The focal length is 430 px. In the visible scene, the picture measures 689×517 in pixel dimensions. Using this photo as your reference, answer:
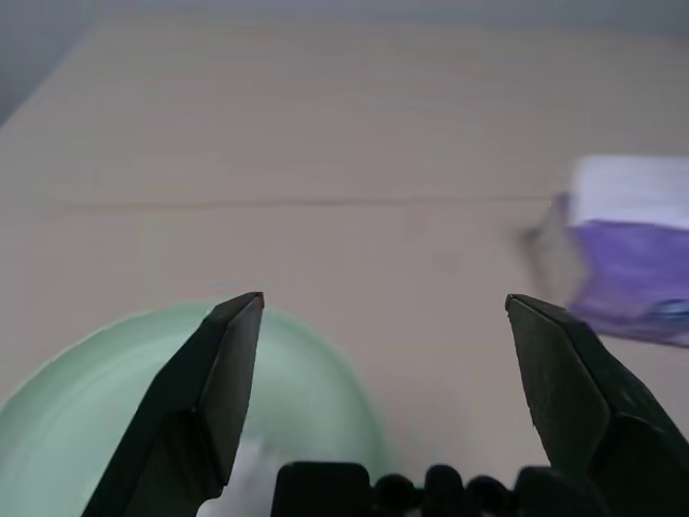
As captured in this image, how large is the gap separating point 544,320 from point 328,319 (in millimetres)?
209

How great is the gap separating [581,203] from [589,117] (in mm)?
365

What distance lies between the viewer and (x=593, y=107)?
0.598m

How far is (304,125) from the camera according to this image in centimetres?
49.6

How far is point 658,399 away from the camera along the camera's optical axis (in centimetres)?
27.0

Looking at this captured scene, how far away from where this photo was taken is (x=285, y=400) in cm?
23.6

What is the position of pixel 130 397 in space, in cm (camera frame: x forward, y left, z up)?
(23.0, 11.9, -7.5)

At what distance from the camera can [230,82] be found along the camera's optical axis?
570 millimetres

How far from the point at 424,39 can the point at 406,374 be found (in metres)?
0.688

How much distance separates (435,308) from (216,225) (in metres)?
0.194

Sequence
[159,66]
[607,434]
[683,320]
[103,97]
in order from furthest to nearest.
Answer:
[159,66] > [103,97] > [683,320] > [607,434]

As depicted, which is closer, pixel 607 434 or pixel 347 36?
pixel 607 434

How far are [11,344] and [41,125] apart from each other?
306 millimetres

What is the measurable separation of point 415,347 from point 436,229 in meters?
0.130

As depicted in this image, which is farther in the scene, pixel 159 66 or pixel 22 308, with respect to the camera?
pixel 159 66

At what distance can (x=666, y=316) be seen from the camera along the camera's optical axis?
0.274m

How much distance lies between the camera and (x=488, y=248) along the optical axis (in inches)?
14.32

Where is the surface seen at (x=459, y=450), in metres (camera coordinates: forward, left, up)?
(0.238, -0.064, -0.107)

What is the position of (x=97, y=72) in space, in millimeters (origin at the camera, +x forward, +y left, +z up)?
(566, 338, 258)

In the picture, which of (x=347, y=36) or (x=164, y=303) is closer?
(x=164, y=303)

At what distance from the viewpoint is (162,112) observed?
0.496 m

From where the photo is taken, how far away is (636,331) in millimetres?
288

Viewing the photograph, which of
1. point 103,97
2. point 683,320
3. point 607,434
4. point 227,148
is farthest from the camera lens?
point 103,97
